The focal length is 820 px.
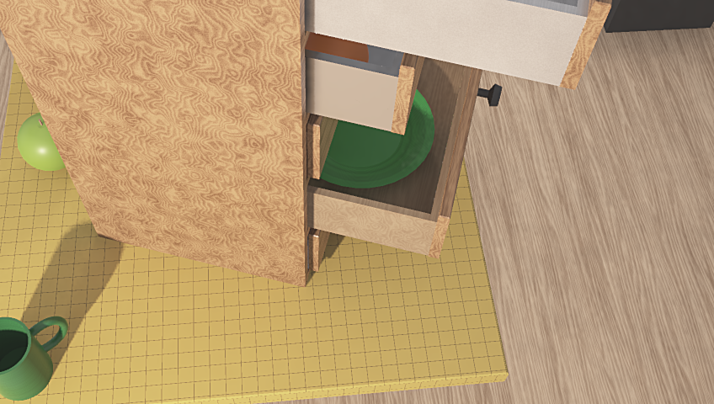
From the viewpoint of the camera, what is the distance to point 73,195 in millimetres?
1069

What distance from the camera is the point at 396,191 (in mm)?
952

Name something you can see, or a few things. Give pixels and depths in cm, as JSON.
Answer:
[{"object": "mug", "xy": [34, 359], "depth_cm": 89.0}]

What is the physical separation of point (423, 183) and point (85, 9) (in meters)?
0.440

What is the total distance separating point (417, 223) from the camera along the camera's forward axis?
86.1cm

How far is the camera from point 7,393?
2.977ft

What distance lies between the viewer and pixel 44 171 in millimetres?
1086

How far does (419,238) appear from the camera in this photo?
88.6 cm

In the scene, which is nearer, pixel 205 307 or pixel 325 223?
pixel 325 223

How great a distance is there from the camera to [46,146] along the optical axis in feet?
3.386

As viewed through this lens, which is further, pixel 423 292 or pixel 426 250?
pixel 423 292

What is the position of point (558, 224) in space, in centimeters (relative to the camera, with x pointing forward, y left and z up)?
(213.2, -52.4, -5.8)

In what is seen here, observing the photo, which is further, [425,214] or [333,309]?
[333,309]

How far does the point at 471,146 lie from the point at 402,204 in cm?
133.8

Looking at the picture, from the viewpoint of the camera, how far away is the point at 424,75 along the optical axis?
1.042 metres

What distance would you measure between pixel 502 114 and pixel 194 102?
167.4cm

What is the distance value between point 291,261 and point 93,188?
24.0cm

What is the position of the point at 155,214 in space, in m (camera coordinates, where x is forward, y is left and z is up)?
(0.947, 0.232, -0.014)
